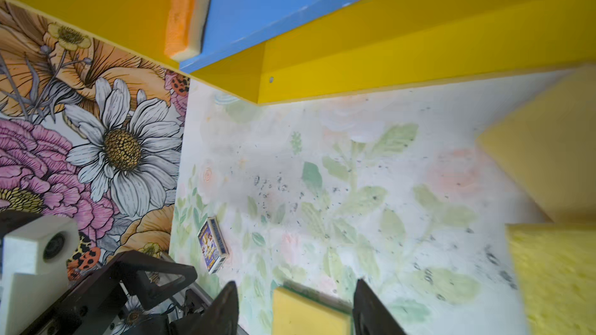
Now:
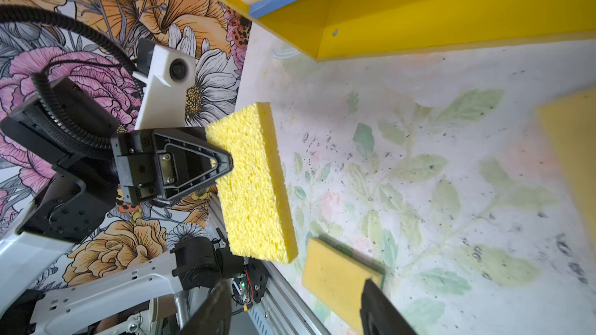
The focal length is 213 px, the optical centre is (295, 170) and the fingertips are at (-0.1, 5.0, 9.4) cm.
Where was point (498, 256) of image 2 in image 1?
[445, 275]
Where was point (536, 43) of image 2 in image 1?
[434, 85]
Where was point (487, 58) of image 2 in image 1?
[400, 98]
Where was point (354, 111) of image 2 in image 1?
[299, 151]
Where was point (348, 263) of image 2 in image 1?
[315, 310]
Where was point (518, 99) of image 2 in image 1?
[430, 131]
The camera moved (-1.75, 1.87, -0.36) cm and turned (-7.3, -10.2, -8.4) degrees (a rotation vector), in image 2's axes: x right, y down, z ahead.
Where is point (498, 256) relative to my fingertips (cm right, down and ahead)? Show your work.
Match in image 1: (445, 275)
Lens distortion: small
With the camera's turn undone = (445, 275) rotated by (7.3, 10.2, 8.4) degrees = (480, 280)
Shift in y = 280 - 256 = 24 px
Pixels from centre = 280 - 170 = 110 px
Depth = (focal length * move down - pixels from centre * move ahead) / shift = (213 * 1.87 - 110 * (-0.36)) / 24 = (398.31 - (-39.6)) / 24 = 437.91 / 24 = 18.2 cm
Right of the camera ~ 17.4 cm
Down from the camera ~ 6.8 cm
Offset = (right, down, depth) - fingertips = (17.4, 6.8, 18.2) - (-0.1, 5.0, 9.4) = (17.5, 1.8, 8.8) cm
Between the fingers? no
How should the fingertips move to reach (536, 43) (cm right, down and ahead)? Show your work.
Match in image 1: (434, 85)
Lens distortion: small
With the camera's turn undone = (434, 85) rotated by (7.3, 10.2, 8.4) degrees = (524, 64)
Shift in y = 64 - 43 = 21 px
Pixels from centre = 64 - 170 = -106 px
Depth = (focal length * move down - pixels from centre * move ahead) / shift = (213 * 1.87 - (-106) * (-0.36)) / 21 = (398.31 - 38.16) / 21 = 360.15 / 21 = 17.1 cm
Right of the camera ~ 19.3 cm
Down from the camera ~ -9.6 cm
Offset = (right, down, depth) - fingertips = (19.3, -9.6, 17.1) - (-0.1, 5.0, 9.4) = (19.4, -14.6, 7.7) cm
Between the fingers? no
